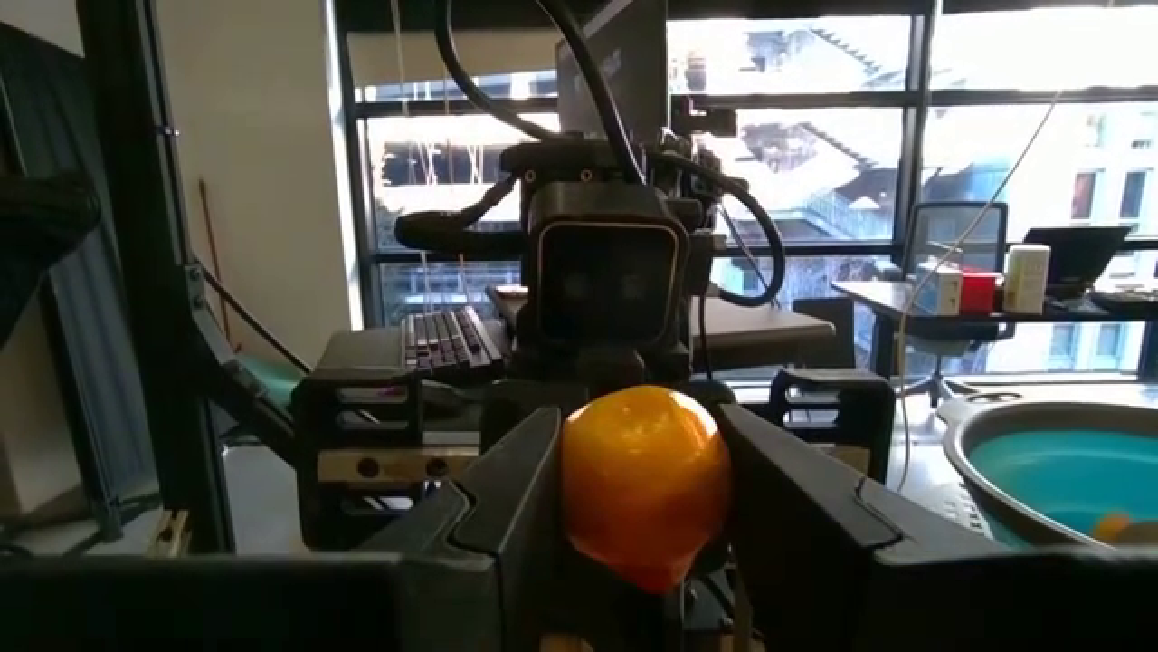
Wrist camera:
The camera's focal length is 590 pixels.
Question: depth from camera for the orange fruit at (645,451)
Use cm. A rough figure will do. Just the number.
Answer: 9

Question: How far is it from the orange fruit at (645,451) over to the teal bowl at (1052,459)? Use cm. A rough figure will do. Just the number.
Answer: 35

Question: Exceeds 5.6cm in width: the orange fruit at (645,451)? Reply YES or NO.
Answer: NO

